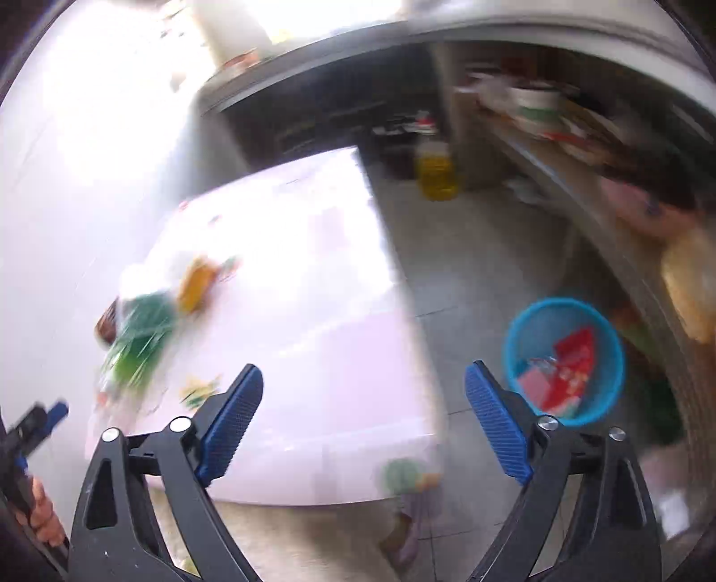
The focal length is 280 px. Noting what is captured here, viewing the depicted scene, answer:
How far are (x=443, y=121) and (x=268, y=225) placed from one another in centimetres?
94.2

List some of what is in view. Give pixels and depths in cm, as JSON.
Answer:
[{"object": "blue bin", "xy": [515, 340], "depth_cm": 46.2}]

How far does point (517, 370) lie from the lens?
52.9cm

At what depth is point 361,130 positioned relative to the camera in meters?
1.296

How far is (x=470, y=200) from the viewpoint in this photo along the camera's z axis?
102.5 centimetres

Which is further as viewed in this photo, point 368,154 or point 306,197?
point 368,154

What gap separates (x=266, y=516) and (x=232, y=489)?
0.120 feet

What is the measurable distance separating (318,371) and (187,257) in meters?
0.399

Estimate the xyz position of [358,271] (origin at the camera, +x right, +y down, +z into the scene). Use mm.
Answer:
(-7, -24, 283)

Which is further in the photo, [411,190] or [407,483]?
[411,190]

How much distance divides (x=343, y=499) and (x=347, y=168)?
1.570ft

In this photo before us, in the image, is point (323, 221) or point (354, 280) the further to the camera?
point (323, 221)

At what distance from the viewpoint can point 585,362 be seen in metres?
0.395

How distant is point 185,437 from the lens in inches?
2.37

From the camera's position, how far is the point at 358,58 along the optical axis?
3.002 feet

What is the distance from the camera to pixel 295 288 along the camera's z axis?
0.296 m

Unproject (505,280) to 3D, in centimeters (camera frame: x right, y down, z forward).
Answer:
(42.3, -4.7, 75.5)

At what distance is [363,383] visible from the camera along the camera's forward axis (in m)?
0.205
